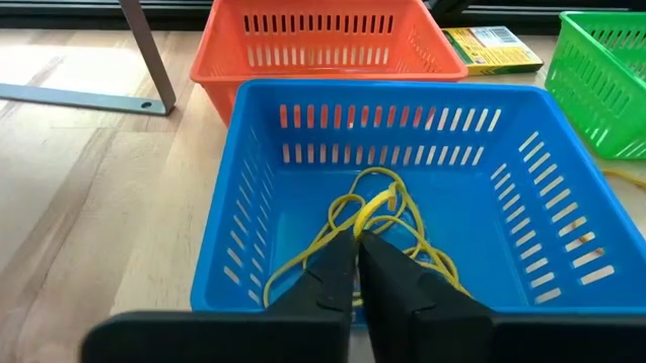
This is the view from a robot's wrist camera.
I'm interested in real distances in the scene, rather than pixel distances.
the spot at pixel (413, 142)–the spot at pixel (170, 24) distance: 27.5 centimeters
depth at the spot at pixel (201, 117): 23.9 centimeters
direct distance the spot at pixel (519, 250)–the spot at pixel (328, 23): 20.7 centimeters
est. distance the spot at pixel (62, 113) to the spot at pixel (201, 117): 10.2 centimeters
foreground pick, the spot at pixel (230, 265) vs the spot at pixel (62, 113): The spot at pixel (230, 265)
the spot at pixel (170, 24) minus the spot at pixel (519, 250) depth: 15.8 centimeters
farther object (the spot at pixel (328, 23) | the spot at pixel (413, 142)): The spot at pixel (328, 23)
